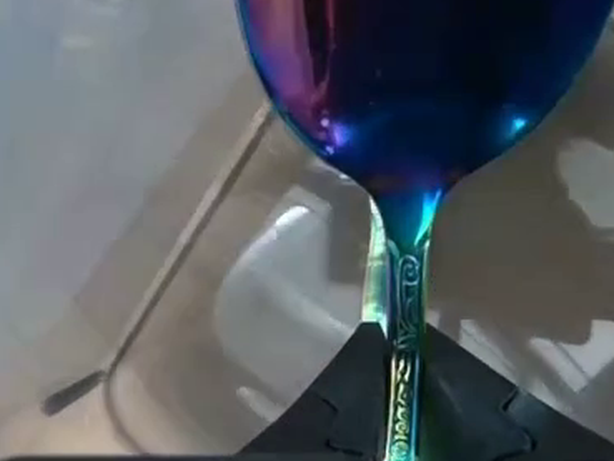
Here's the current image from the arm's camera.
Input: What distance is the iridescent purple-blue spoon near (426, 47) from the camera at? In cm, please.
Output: Around 8.2 cm.
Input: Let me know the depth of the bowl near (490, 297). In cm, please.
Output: Around 12.1 cm.
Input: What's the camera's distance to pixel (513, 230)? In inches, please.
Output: Around 4.6 in.
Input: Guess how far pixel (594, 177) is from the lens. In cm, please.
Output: Around 10.7 cm.
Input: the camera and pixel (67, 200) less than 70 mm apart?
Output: No.
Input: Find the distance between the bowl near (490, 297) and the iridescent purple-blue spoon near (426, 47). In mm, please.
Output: Around 63 mm.
